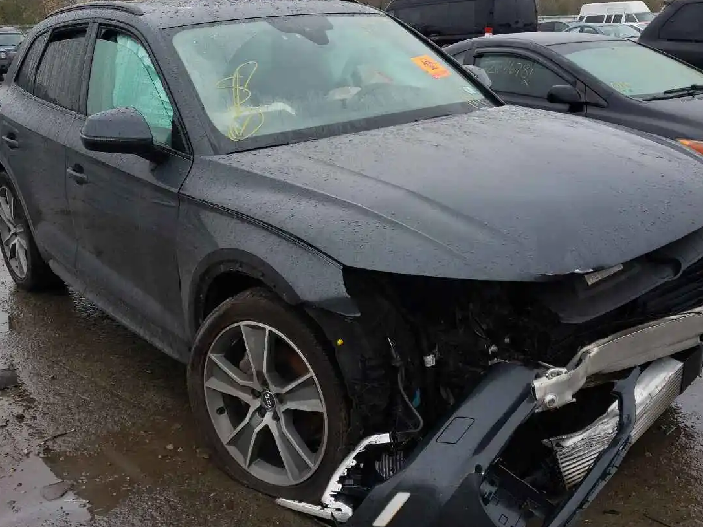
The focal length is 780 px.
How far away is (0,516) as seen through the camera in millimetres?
3002

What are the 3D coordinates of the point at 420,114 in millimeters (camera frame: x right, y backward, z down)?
(316, -3546, -683)

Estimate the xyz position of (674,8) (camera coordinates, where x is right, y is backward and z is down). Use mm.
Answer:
(3653, -8582, -2881)

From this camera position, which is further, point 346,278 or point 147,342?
point 147,342

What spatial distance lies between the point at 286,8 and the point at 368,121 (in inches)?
37.2

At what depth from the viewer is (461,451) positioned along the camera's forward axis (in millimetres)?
2228

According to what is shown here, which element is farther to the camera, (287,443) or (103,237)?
(103,237)

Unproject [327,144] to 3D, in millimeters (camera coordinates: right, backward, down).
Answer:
(-97, -3119, -478)

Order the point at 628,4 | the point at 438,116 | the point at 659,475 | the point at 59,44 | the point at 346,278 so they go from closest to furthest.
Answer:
1. the point at 346,278
2. the point at 659,475
3. the point at 438,116
4. the point at 59,44
5. the point at 628,4

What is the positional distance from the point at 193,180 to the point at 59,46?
199cm

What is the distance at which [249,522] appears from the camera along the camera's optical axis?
285 cm

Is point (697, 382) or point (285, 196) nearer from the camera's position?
point (285, 196)

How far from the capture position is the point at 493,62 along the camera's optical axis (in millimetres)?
6743

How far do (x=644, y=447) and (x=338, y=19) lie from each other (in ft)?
8.22

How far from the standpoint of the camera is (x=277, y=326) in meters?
2.68

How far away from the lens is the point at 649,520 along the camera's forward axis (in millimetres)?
2744

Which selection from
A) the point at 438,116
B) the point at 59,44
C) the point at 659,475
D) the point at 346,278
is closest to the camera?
the point at 346,278

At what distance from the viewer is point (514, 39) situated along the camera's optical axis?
22.0ft

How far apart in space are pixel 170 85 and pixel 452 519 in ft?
6.90

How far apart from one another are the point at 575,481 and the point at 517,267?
67 centimetres

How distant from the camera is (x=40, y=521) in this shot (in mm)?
2957

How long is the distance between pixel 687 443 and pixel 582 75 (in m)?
3.82

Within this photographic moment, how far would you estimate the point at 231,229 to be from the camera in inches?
111
